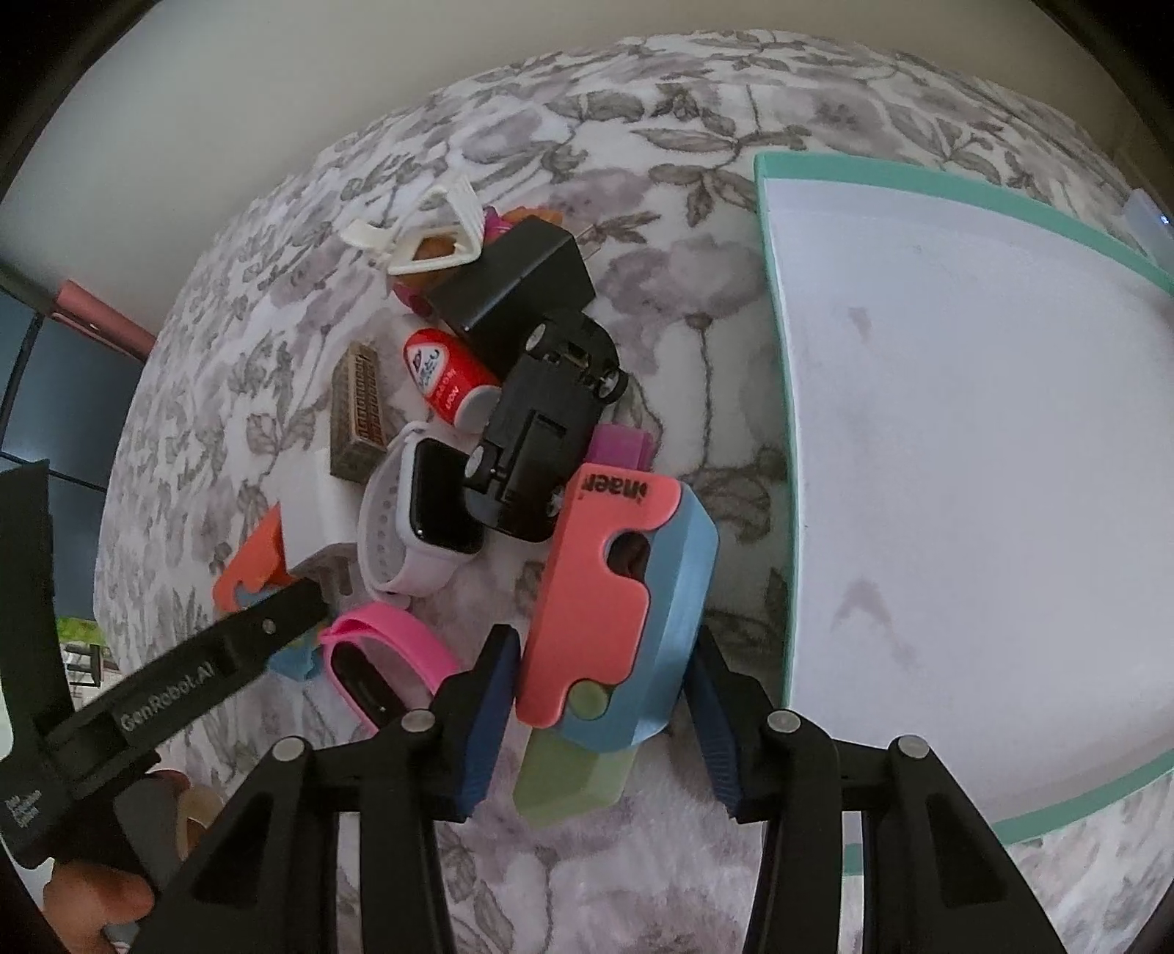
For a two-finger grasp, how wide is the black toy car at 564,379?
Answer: approximately 3.1 centimetres
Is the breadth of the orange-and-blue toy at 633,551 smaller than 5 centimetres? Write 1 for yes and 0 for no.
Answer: 1
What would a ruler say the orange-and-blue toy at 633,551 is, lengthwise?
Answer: approximately 6.8 centimetres
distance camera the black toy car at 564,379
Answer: approximately 13.4 centimetres
